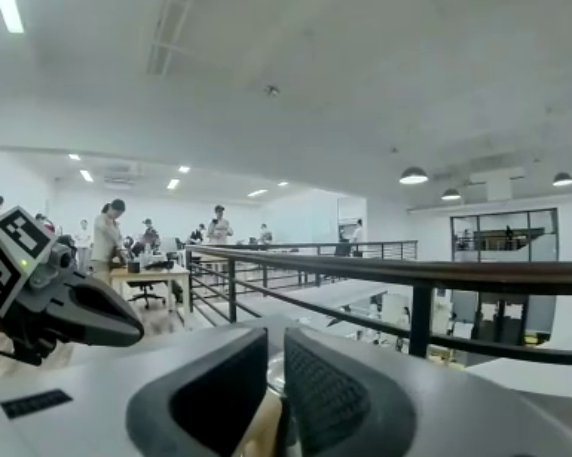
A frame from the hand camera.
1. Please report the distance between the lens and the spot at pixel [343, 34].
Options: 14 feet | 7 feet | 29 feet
7 feet
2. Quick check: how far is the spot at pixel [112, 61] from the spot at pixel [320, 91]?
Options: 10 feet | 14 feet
10 feet
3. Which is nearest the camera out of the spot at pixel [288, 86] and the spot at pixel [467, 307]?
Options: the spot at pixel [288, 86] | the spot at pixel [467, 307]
the spot at pixel [288, 86]
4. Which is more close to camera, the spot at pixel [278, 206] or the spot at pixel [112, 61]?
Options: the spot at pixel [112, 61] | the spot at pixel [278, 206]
the spot at pixel [112, 61]
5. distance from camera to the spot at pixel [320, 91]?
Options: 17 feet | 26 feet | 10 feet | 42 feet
10 feet
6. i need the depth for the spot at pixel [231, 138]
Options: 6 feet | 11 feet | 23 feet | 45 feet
11 feet
